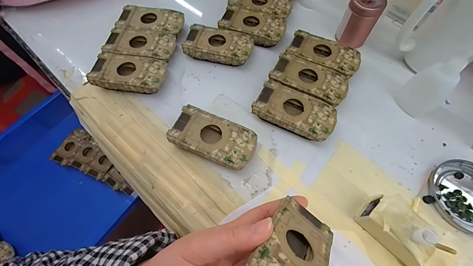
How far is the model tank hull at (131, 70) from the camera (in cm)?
31.9
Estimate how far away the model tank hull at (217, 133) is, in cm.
27.5
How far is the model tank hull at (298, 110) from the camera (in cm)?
29.1
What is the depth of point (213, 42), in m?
0.328
